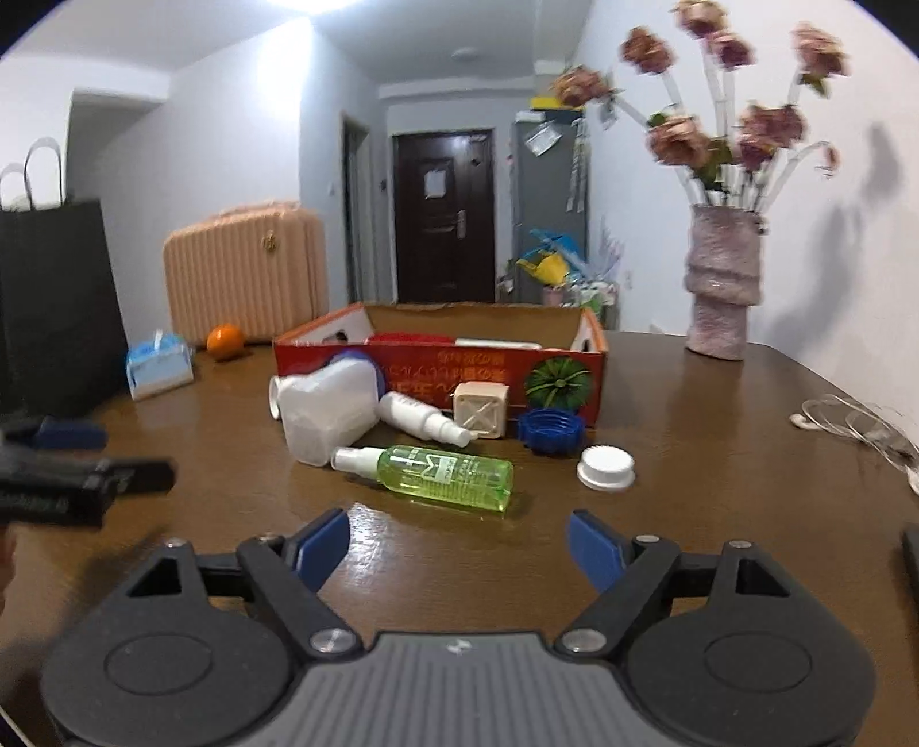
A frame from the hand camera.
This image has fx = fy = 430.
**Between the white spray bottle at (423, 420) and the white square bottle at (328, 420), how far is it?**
7.7 centimetres

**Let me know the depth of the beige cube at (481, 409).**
35.0 centimetres

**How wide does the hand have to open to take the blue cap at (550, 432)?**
5.5 centimetres

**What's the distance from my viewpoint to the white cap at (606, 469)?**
28.4 centimetres

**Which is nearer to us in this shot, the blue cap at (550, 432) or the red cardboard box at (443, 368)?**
The blue cap

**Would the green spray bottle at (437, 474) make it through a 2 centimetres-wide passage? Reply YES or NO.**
NO

